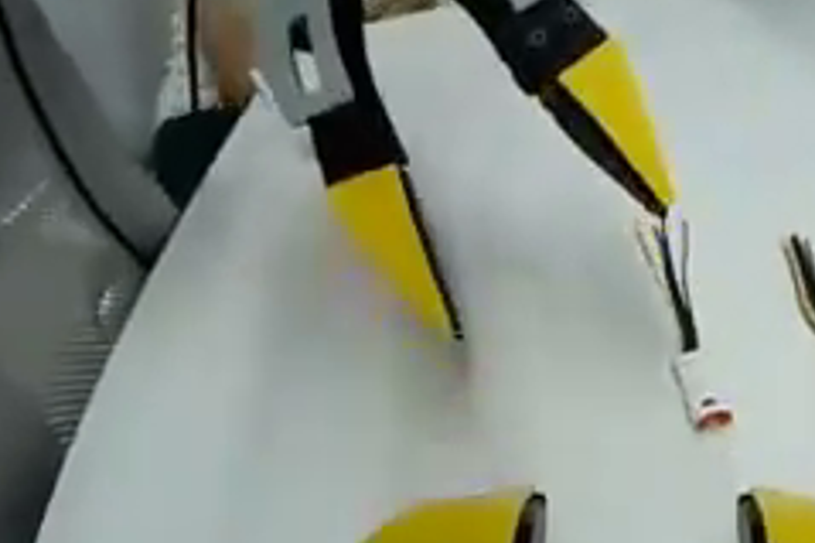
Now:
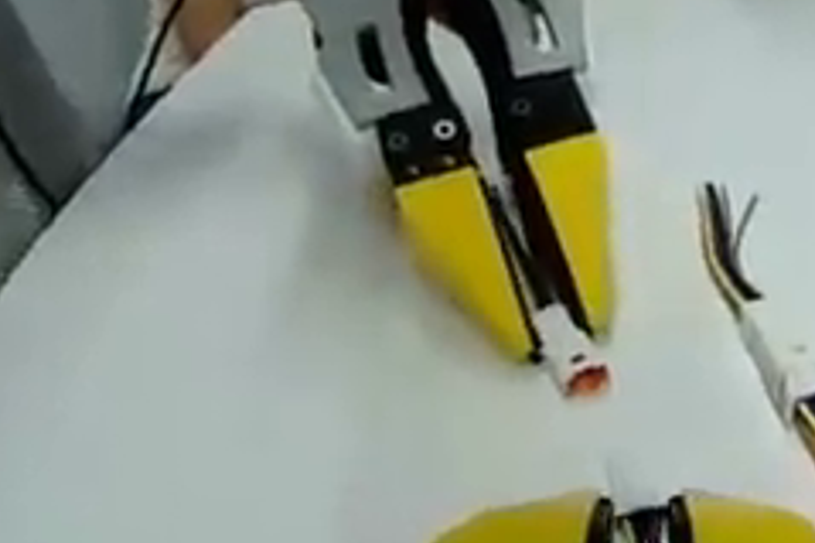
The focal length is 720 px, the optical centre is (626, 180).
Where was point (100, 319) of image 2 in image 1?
[235, 389]
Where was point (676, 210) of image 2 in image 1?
[767, 261]
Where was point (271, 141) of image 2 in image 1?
hidden
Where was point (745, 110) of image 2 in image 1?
[809, 157]
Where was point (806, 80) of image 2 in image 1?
out of view
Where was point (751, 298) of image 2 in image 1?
out of view
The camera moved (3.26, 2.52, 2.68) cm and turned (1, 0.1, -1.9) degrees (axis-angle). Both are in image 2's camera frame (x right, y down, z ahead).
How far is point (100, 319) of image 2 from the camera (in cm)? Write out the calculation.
Match in image 1: (235, 389)
Lens distortion: too large to triangulate
Depth ≈ 17.8 cm
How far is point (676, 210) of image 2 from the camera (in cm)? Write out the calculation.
Match in image 1: (767, 261)
Lens distortion: small
Corrected for the turn = (767, 261) rotated by (-1, -0.1, 1.9) degrees = (763, 278)
Parallax in x = 763 − 676 = 87 px
Pixels from centre = 763 − 626 = 137 px
Depth = (focal length × move right − pixels from centre × move ahead) / parallax = (720 × 3.26 − 137 × 2.68) / 87 = (2347.2 − 367.16) / 87 = 1980.04 / 87 = 22.8 cm
